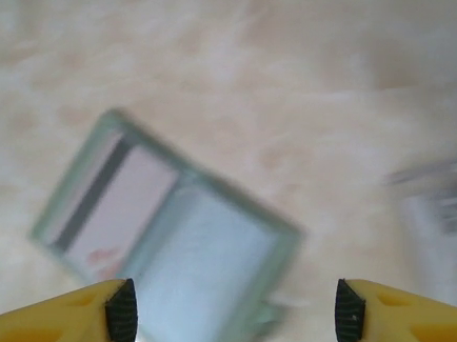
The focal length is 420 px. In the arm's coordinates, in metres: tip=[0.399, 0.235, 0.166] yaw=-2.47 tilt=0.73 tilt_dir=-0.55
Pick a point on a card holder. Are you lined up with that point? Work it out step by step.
Card holder: at (202, 281)
Where the gripper would land if lowered vertically: (314, 262)
Error right in the image: about -0.065 m
Error up in the image: about -0.011 m
Image right, in the arm's axes = (cos(yaw), sin(yaw)) = (cos(-2.47), sin(-2.47)) = (-0.783, -0.622)
Image up, in the arm's axes = (-sin(yaw), cos(yaw)) = (0.622, -0.783)
Move = error right * image right + error up * image up = -0.065 * (-0.783, -0.622) + (-0.011) * (0.622, -0.783) = (0.044, 0.049) m
Goal = tip + move = (0.399, 0.235) + (0.044, 0.049) = (0.443, 0.284) m
Distance to move = sqrt(0.044^2 + 0.049^2) = 0.066 m
Lined up (within 0.02 m)? 0.066 >= 0.02, so no
